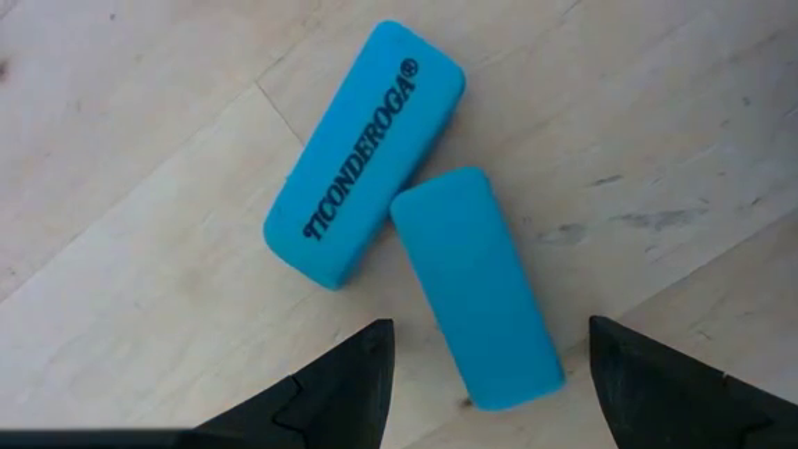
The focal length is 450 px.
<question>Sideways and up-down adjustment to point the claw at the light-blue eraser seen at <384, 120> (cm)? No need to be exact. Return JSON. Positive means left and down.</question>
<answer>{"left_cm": 2, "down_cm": -5}</answer>
